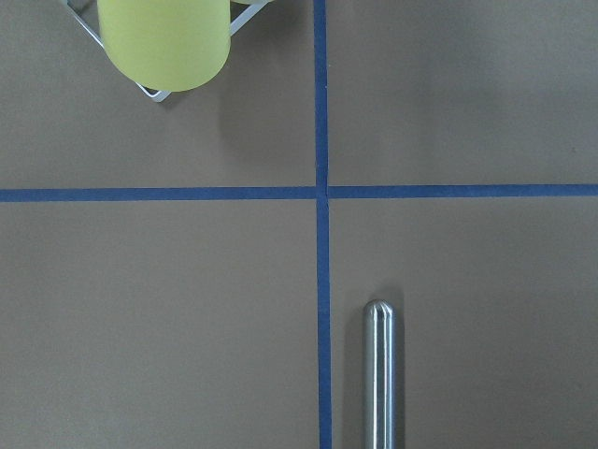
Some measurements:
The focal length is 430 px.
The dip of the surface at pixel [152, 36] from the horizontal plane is 62°.
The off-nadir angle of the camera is 2°.
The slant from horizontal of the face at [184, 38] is 68°.
